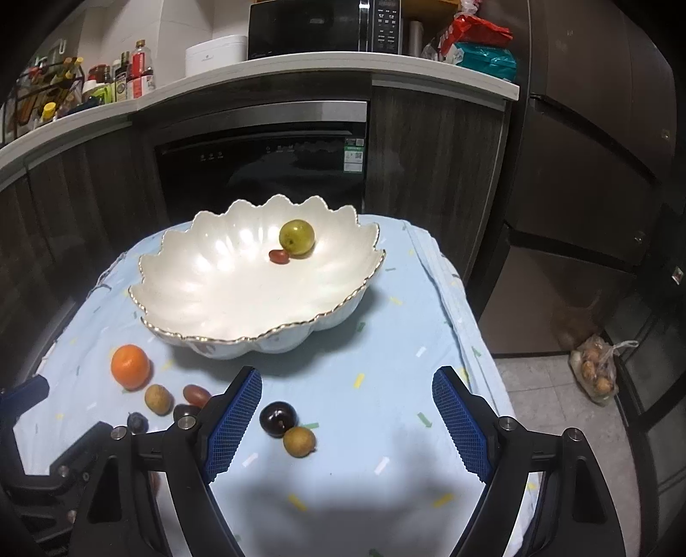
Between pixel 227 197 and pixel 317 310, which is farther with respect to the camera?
pixel 227 197

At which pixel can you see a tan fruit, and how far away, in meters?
[299,442], 0.159 meters

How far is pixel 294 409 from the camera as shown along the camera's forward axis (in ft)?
0.598

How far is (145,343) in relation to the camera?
0.763ft

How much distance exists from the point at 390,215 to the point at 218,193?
1.513 ft

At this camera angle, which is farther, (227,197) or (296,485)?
(227,197)

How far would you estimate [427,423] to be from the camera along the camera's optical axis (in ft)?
0.603

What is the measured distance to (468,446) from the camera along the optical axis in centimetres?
7.1

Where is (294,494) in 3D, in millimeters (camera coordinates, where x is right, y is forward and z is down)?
(-36, 141, 137)

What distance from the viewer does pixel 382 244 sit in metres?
0.393

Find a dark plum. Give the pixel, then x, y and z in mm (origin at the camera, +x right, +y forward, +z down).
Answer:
(278, 419), at (-49, 170, 89)

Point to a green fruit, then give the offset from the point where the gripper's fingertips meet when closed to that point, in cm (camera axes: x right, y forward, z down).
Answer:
[296, 235], offset (-6.6, 20.4, -11.4)

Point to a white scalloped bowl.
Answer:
(240, 338)

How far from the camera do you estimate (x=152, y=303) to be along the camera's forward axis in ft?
0.729

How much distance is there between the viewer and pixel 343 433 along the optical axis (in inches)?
7.09

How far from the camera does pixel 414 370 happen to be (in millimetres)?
224

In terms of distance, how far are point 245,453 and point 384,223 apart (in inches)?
15.45

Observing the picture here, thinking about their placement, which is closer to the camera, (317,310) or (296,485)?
(296,485)

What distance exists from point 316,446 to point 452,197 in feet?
2.013

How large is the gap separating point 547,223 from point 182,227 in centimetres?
82.0

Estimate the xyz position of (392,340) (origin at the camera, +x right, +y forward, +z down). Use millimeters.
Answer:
(44, 252, 44)
